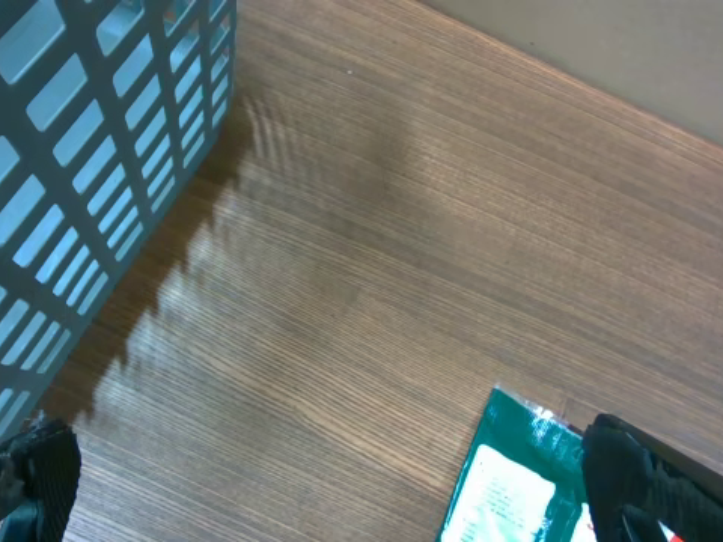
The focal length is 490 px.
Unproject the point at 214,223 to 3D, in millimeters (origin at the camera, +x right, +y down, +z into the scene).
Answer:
(-107, -34, 349)

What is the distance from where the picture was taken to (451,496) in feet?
1.02

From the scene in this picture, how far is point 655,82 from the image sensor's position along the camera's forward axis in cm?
43.9

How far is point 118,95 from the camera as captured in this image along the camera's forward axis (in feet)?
0.62

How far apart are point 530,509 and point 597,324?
14.6 centimetres

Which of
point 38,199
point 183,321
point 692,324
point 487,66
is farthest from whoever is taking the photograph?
point 487,66

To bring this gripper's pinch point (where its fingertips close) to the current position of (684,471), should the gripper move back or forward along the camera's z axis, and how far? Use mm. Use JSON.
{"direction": "back", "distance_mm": 20}

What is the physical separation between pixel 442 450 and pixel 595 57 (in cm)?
36.4

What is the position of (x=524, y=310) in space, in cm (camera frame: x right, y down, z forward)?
(11.9, 2.9, 36.7)

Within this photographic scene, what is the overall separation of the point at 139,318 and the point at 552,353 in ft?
0.95

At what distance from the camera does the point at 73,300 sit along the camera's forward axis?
0.24m

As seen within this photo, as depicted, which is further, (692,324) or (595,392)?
(692,324)

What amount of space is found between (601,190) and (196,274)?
0.33 meters

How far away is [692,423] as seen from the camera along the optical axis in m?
0.36

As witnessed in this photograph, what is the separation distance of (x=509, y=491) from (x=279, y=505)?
0.470ft

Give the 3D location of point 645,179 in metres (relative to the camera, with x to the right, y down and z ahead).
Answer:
(0.242, -0.078, 0.430)

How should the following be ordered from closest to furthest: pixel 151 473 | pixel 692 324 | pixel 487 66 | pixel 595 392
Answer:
pixel 151 473
pixel 595 392
pixel 692 324
pixel 487 66

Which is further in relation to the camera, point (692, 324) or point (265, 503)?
point (692, 324)

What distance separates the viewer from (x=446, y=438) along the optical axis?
1.063 feet

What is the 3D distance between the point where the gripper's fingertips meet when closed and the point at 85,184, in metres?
0.17

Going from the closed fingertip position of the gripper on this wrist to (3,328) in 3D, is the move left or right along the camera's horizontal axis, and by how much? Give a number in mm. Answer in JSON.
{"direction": "left", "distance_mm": 139}

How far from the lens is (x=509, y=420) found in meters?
0.33

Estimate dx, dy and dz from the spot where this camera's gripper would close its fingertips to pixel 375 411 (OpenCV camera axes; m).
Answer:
(0.015, 0.059, 0.228)

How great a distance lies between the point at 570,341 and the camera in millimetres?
364

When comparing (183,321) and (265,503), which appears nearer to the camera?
(265,503)

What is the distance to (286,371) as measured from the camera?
322mm

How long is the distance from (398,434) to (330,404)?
0.05 metres
